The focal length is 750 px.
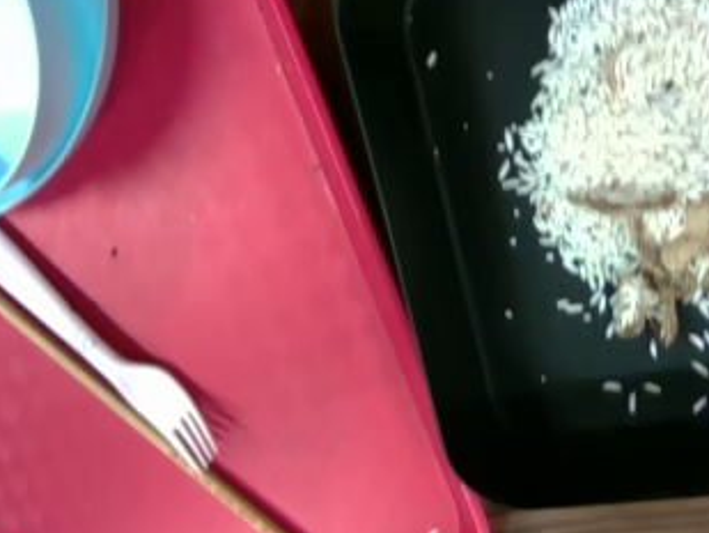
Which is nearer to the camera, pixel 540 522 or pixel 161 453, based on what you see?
pixel 540 522

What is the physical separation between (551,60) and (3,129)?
22.3cm

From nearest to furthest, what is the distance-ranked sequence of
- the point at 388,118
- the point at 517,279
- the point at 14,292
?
the point at 388,118 < the point at 517,279 < the point at 14,292

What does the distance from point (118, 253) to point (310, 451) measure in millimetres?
115

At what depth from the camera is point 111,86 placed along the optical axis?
0.300 m

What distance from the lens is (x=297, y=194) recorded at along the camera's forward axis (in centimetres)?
28.4

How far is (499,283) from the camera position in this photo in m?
0.264

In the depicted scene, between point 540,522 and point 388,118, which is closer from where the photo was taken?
point 388,118

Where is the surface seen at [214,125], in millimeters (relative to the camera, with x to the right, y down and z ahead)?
(-53, -53, 289)

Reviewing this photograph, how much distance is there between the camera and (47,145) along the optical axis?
0.279 m

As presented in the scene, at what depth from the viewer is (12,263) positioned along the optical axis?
1.076 feet

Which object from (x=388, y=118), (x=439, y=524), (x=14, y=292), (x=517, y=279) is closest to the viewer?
(x=388, y=118)

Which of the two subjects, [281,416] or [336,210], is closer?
[336,210]

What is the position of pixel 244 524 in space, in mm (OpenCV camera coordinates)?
(-49, 115, 328)

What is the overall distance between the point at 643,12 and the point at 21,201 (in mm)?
256

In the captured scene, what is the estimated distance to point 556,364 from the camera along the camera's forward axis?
0.264m

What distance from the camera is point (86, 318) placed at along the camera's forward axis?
1.085 feet

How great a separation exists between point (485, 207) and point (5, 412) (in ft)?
0.831

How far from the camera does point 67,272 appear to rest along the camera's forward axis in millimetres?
328

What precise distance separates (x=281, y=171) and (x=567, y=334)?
0.121m

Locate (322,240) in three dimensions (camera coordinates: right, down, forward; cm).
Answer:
(-1.2, -1.0, 28.5)

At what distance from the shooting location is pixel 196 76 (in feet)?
0.942

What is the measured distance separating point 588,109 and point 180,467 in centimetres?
22.9
